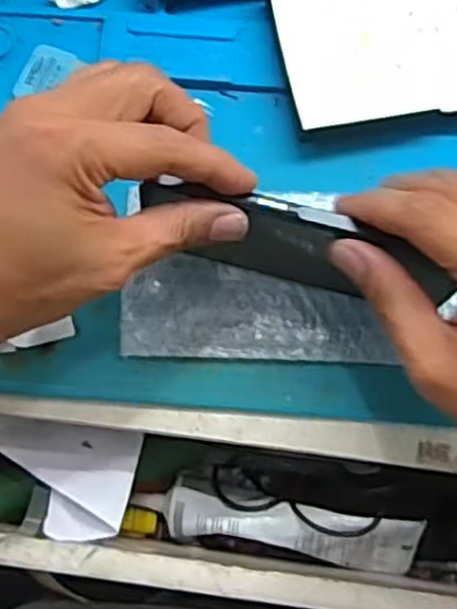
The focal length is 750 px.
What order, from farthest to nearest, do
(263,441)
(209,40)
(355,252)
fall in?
(209,40)
(263,441)
(355,252)

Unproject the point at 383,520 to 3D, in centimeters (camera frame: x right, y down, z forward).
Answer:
(8.6, 11.9, 43.6)

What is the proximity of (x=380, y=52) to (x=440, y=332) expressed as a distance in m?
0.204

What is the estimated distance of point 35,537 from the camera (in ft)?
1.334

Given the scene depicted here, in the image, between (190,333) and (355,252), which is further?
(190,333)

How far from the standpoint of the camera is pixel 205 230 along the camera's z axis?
0.329m

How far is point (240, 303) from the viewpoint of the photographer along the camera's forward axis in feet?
1.333

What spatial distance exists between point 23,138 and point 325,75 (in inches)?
8.24

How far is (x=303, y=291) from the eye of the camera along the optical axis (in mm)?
410

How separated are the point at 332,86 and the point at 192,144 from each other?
0.147m

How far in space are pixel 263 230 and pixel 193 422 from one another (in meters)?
0.112

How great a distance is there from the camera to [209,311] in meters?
0.403

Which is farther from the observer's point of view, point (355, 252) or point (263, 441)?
point (263, 441)

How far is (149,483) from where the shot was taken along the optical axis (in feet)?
1.639

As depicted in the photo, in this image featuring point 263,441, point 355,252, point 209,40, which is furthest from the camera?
point 209,40

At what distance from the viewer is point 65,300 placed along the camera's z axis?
0.301m

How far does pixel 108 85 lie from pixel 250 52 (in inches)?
6.27

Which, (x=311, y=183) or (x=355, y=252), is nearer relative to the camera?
(x=355, y=252)

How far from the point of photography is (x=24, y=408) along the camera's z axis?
398mm

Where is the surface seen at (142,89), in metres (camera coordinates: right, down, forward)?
(-0.036, -0.091, 0.308)

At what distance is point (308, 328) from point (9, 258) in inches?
6.97

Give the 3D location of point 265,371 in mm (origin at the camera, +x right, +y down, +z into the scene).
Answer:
(19, 35, 403)

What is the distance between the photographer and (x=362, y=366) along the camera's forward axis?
0.404m
